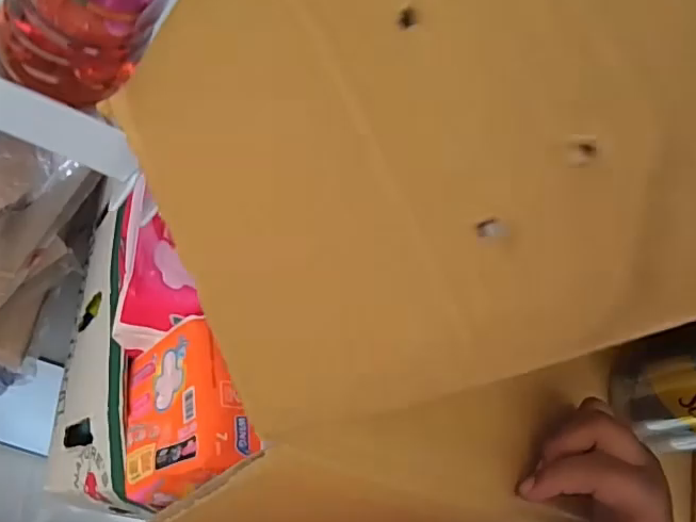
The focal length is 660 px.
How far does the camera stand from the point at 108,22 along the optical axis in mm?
197

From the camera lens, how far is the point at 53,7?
7.46 inches

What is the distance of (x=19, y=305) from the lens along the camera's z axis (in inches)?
19.53

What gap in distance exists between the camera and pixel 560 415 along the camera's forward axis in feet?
1.135
